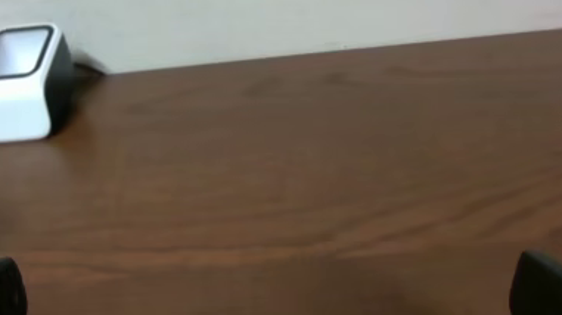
Relative to the camera, point (267, 248) sits at a depth of 333 mm.
The camera is separated from point (226, 168) by 414 mm.
The distance separating point (429, 99) and point (226, 168) is roughly 219 mm.
Of point (515, 103) and point (251, 299), nearest the camera position is point (251, 299).
The vector from point (515, 103) to point (267, 248) has a length of 289 mm.
